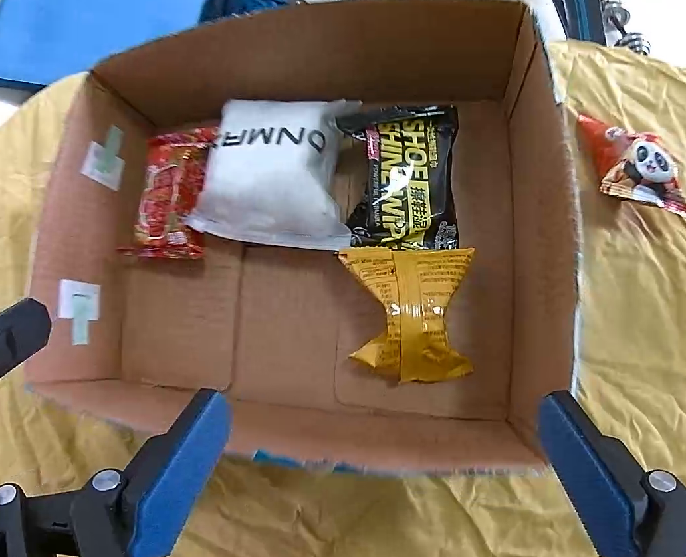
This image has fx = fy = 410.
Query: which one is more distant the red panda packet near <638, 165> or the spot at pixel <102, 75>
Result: spot at pixel <102, 75>
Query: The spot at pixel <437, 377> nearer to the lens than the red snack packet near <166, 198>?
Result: Yes
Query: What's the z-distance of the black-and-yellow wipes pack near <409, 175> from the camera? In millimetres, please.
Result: 259
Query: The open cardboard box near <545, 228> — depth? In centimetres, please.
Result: 19.2
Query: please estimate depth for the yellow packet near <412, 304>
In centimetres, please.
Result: 22.6
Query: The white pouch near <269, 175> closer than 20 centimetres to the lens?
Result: No
